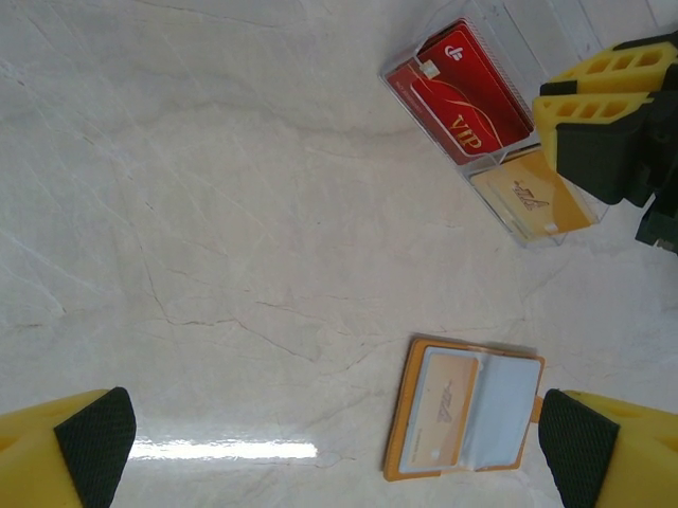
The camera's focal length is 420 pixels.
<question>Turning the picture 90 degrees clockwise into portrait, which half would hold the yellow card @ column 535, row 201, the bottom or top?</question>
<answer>bottom</answer>
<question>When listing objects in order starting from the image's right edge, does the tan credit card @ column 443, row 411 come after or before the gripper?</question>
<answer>before</answer>
